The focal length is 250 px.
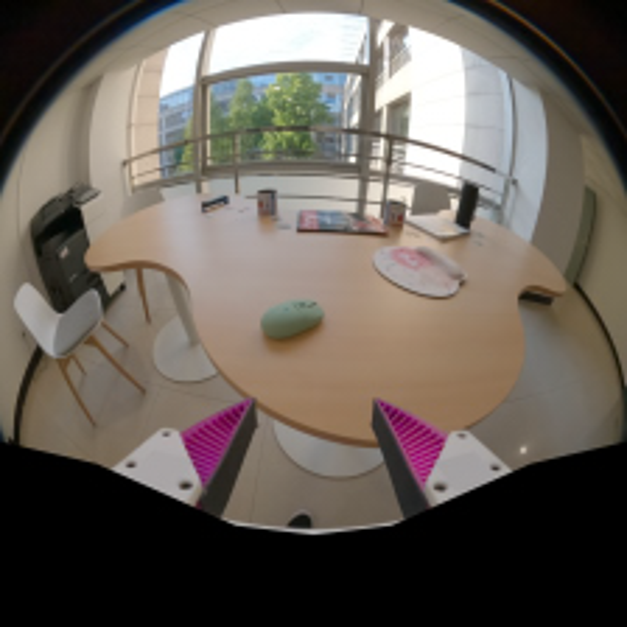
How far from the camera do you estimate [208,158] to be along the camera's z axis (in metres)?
1.825

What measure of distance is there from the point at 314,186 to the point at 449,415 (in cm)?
211.9

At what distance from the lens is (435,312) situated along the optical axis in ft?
1.412

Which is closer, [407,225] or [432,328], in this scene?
[432,328]

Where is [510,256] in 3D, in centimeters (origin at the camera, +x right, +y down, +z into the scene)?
(80.7, -23.2, 73.4)

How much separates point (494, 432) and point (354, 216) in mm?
1276

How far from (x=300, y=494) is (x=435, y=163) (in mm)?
2537

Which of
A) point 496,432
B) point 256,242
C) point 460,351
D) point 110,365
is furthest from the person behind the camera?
point 110,365

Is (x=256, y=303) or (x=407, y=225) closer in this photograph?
(x=256, y=303)

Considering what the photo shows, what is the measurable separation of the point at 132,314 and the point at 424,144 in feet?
8.947

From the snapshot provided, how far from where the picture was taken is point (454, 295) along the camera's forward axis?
478 mm

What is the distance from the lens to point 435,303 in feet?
1.480

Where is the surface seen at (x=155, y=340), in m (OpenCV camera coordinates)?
(-1.017, 0.176, 1.325)

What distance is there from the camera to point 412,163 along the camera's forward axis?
1.717 metres

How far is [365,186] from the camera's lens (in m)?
1.914

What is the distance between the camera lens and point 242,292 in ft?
1.478

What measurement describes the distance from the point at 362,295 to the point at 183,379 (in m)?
1.098

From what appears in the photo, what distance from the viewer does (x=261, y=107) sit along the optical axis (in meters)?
1.483

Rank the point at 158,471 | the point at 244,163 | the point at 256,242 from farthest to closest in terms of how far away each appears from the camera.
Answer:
1. the point at 244,163
2. the point at 256,242
3. the point at 158,471

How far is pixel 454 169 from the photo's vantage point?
1.701 metres

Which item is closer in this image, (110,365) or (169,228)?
(169,228)

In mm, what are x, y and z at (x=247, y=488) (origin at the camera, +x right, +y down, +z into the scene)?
(-269, 715, 775)

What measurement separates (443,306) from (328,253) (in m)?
0.297
